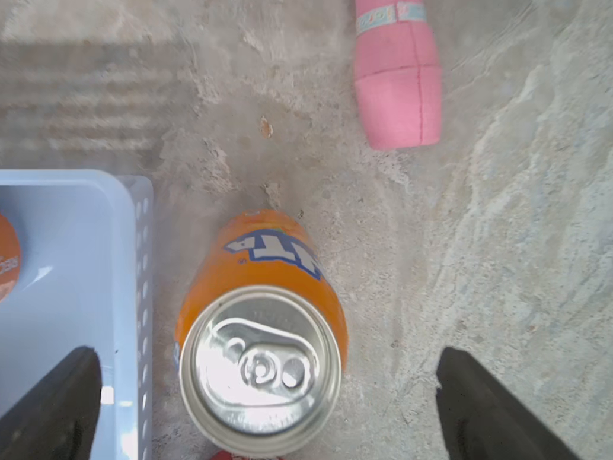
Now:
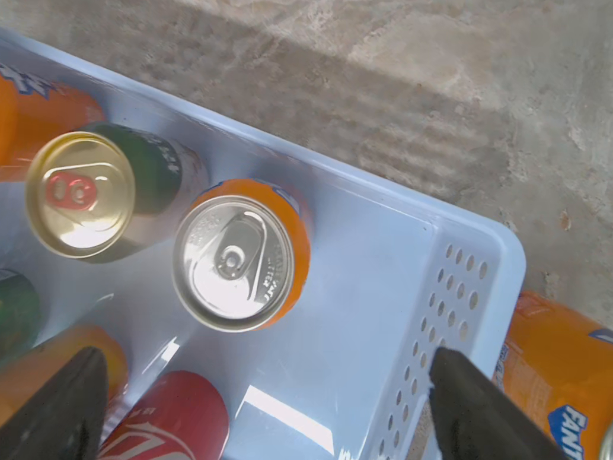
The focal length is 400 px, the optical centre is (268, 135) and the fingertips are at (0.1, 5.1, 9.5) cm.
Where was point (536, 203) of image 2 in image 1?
[235, 121]
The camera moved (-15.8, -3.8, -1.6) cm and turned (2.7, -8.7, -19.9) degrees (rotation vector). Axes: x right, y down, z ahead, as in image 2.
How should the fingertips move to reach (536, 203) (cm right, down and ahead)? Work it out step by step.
In image 1: (235, 121)
Lens distortion: small
Corrected for the turn = (235, 121) rotated by (-2.7, 8.7, 19.9) degrees = (298, 140)
Parallax in x = 298 - 536 = -238 px
Pixels from centre = 298 - 268 = 30 px
Depth = (focal length · move right - pixels from centre · move ahead) / parallax = (400 · (-15.8) - 30 · (-1.6)) / (-238) = (-6320 - (-48)) / (-238) = -6272 / (-238) = 26.4 cm
Right of the camera ≈ 17.8 cm
Down from the camera ≈ 4.1 cm
From the fingertips = (right, down, depth) - fingertips = (17.8, 4.1, 26.4) - (0.1, 5.1, 9.5) = (17.7, -1.0, 16.9) cm
Would closing now pinch that exact spot? no
